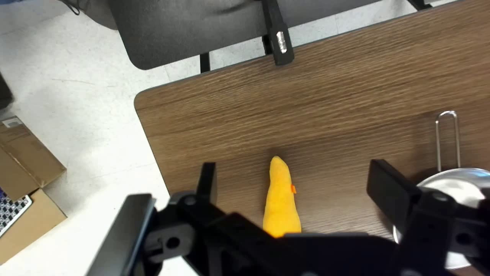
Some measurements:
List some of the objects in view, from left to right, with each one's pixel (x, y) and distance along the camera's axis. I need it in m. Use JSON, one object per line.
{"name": "cardboard box", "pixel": [26, 166], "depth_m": 1.031}
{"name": "yellow plush toy", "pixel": [281, 217], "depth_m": 0.300}
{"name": "silver metal pot", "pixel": [464, 185], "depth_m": 0.333}

